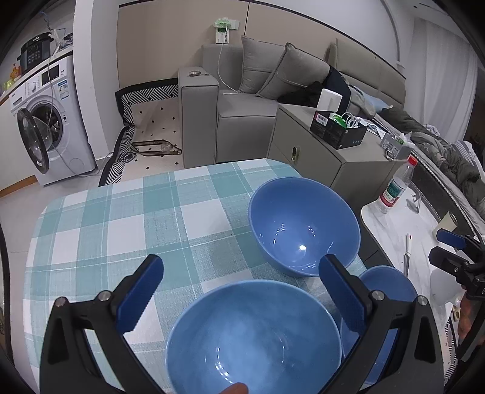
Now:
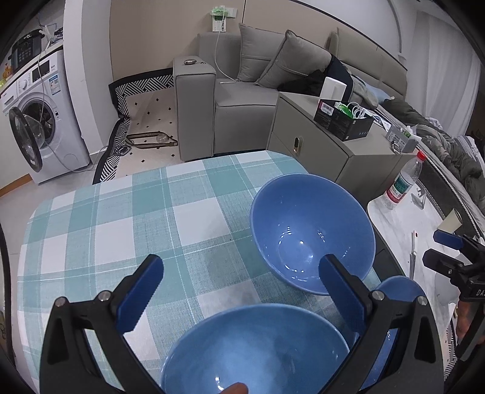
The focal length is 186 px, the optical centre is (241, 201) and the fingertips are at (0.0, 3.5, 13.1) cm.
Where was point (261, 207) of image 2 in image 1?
[258, 206]
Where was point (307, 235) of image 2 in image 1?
[300, 231]
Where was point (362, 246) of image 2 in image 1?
[348, 240]
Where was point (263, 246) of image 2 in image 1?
[261, 240]
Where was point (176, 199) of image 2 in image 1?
[183, 200]
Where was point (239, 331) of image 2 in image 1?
[238, 308]
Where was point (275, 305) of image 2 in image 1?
[269, 282]
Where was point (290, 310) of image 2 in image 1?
[283, 288]
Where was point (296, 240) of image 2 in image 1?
[290, 236]
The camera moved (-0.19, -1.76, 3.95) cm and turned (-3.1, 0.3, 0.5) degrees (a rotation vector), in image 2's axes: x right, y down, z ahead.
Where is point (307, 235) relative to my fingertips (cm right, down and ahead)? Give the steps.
Same point in image 1: (300, 231)
Lens distortion: small
Corrected for the turn = (300, 231) rotated by (3.1, -0.3, -0.5) degrees = (299, 220)
Parallax in y = 220 - 235 = -15 px
Pixels from centre = 220 - 201 = 19 px
Depth = (focal length * move down - pixels from centre * move ahead) / parallax = (186 * (-1.76) - 19 * 3.95) / (-15) = (-327.36 - 75.05) / (-15) = -402.41 / (-15) = 26.8 cm
Right of the camera: about 10.1 cm
Down from the camera: about 5.1 cm
Offset = (right, down, depth) - fingertips = (10.1, 5.1, 26.8) - (0.0, 3.5, 13.1) = (10.1, 1.6, 13.7) cm
Between the fingers? no
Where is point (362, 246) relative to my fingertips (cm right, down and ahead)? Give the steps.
Same point in image 1: (348, 240)
Lens distortion: too large to triangulate
Depth: about 20.1 cm
Right of the camera: about 15.9 cm
Down from the camera: about 5.8 cm
Offset = (right, down, depth) - fingertips = (15.9, 5.8, 20.1) - (0.0, 3.5, 13.1) = (15.9, 2.3, 7.0) cm
Between the fingers? no
